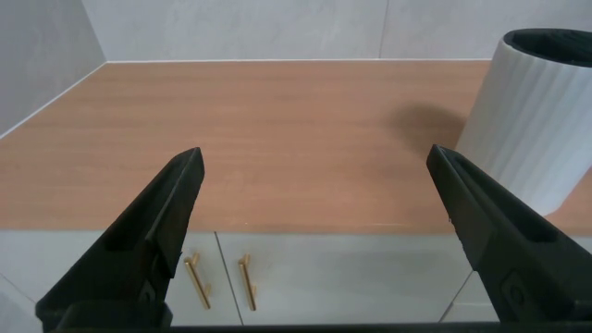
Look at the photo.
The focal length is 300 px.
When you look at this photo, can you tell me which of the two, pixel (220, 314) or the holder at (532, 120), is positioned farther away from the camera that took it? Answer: pixel (220, 314)
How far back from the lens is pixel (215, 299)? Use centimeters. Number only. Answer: 56.5
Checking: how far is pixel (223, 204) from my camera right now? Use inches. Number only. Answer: 16.8
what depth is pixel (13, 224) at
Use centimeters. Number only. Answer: 40.9
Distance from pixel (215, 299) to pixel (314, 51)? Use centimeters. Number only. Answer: 67.9
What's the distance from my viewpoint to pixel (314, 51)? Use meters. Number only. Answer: 0.845
